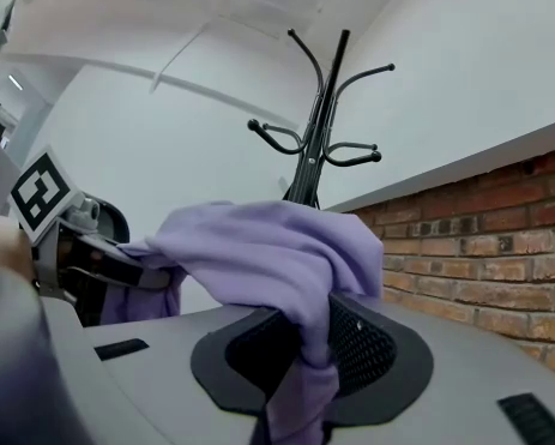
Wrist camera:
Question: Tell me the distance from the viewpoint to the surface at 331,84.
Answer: Looks like 249 millimetres.

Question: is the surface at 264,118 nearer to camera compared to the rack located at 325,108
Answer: No

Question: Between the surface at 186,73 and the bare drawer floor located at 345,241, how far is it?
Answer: I can't find the bare drawer floor in this picture.

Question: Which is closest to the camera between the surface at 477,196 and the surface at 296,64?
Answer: the surface at 477,196

